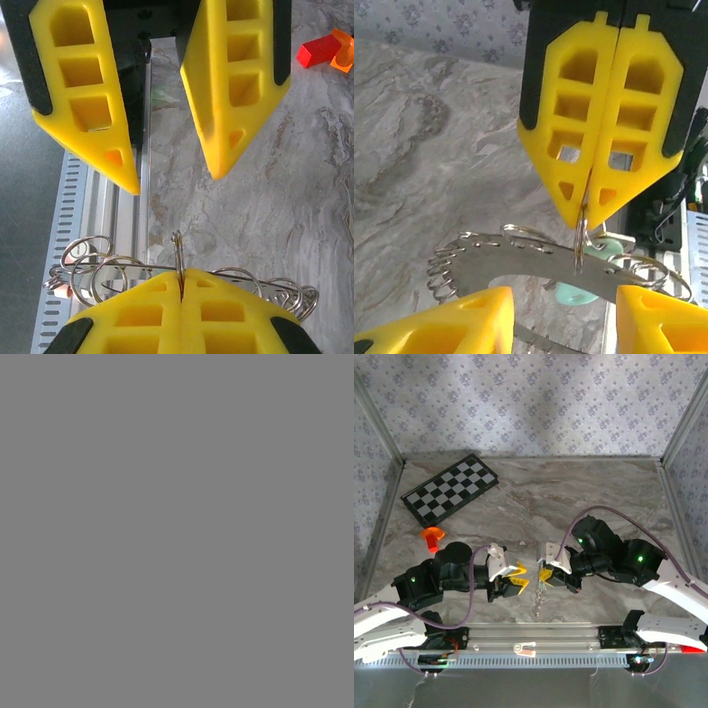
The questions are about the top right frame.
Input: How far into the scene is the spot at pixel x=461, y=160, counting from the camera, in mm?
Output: 514
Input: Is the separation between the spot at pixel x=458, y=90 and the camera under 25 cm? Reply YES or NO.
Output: NO.
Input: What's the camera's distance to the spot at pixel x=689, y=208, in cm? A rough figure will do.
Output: 47
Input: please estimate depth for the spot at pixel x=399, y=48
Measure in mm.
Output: 720
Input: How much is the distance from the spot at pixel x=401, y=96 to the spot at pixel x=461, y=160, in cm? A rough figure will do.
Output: 19
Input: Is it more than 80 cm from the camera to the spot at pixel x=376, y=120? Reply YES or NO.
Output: NO.
